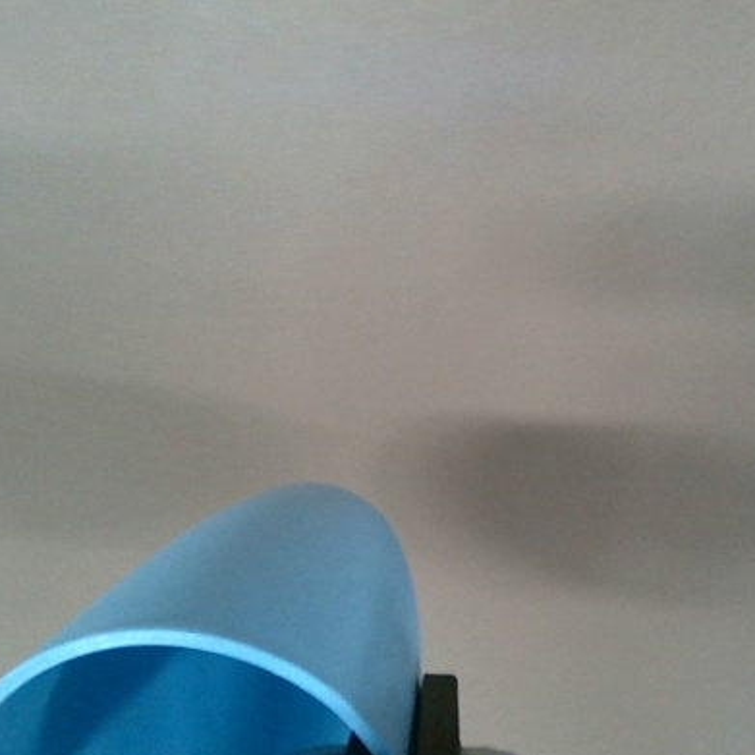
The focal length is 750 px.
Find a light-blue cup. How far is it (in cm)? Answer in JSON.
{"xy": [259, 645], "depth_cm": 11.9}
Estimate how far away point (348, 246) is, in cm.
27.0
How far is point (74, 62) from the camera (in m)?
0.252
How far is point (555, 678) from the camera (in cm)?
34.7
